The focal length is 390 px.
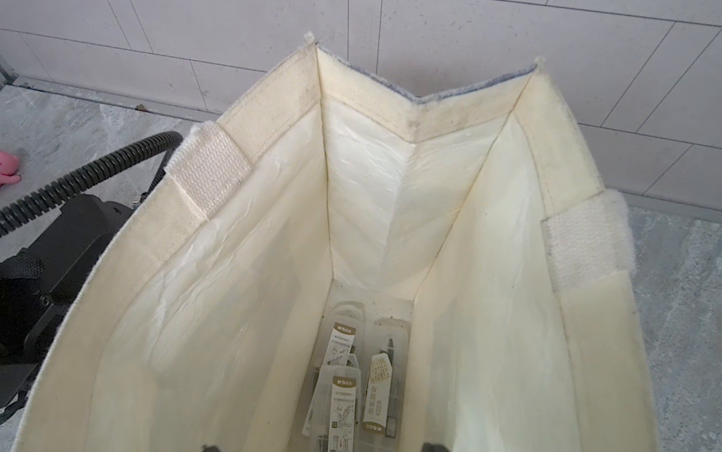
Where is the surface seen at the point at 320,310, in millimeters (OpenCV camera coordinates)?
(-47, 89, 425)

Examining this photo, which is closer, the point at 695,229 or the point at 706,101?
the point at 706,101

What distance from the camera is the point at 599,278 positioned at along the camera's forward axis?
0.178 metres

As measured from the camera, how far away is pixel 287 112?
221 millimetres

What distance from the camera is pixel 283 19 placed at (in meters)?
0.454

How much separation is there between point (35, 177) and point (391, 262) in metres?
0.546

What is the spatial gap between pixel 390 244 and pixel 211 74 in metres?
0.388

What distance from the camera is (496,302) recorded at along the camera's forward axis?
0.230 metres

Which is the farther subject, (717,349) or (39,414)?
(717,349)

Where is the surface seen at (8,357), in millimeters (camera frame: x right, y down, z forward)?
(-213, 73, 210)

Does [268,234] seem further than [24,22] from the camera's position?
No

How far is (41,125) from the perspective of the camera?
578 millimetres

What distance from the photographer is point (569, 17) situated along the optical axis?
1.306ft

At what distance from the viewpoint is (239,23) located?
1.535ft

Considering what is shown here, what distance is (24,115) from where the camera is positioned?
23.15 inches

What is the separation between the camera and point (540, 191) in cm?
21.8

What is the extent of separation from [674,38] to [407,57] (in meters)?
0.246

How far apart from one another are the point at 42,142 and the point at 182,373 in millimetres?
546

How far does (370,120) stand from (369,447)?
0.921ft

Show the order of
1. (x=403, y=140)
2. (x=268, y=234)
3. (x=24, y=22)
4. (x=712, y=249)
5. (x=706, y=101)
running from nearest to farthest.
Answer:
(x=403, y=140) < (x=268, y=234) < (x=706, y=101) < (x=712, y=249) < (x=24, y=22)

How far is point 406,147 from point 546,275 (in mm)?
97

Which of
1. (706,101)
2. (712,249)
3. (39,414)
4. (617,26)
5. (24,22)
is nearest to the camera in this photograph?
(39,414)

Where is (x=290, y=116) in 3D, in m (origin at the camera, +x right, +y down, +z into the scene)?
(-0.042, -0.058, 0.223)
